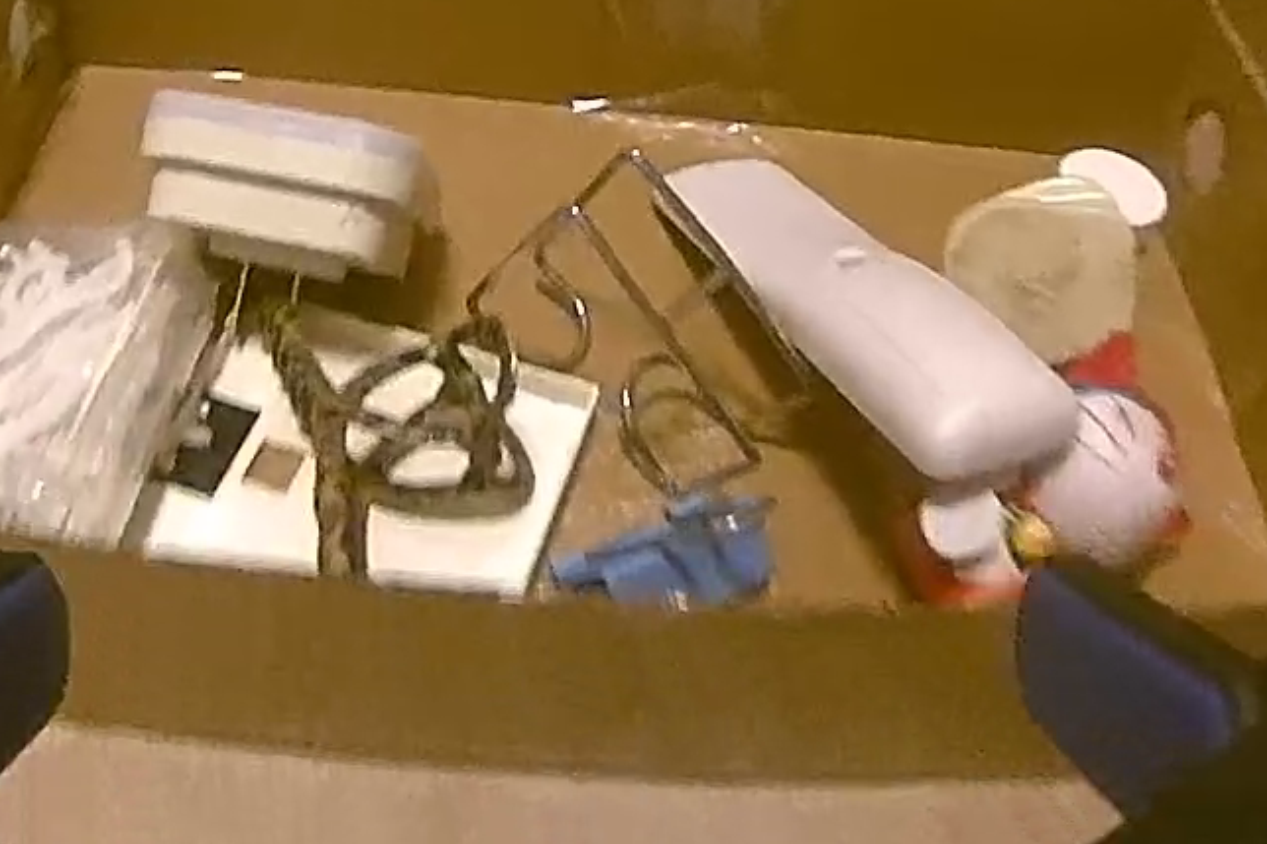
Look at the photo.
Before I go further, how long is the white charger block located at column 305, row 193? 6.2 cm
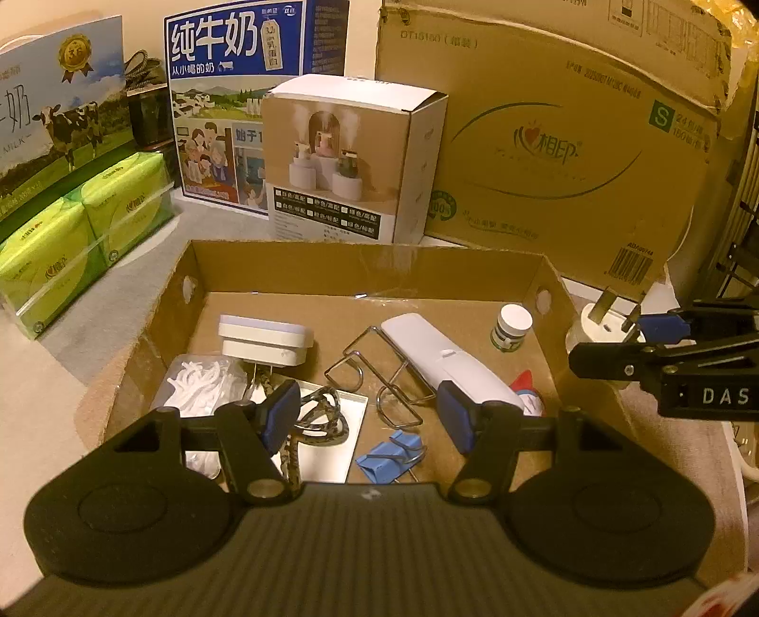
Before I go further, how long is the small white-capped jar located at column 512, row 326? 4.5 cm
